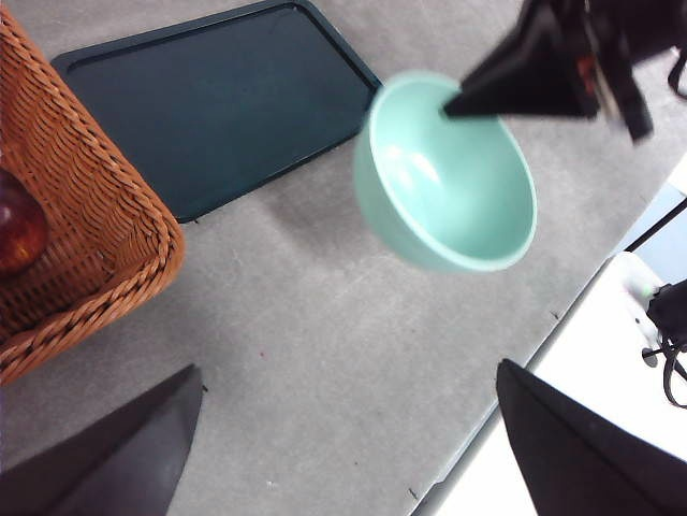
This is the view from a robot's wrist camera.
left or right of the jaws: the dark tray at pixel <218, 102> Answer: Left
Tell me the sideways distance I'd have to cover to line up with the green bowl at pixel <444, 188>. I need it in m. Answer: Right: 0.070 metres
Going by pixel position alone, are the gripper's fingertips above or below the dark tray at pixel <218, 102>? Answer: Below
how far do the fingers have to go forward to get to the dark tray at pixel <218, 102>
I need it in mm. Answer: 328 millimetres
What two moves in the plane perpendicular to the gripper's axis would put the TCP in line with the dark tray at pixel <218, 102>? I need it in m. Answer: Left: 0.113 metres; up: 0.050 metres
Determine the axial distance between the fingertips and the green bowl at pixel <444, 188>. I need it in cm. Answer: 26.0 centimetres
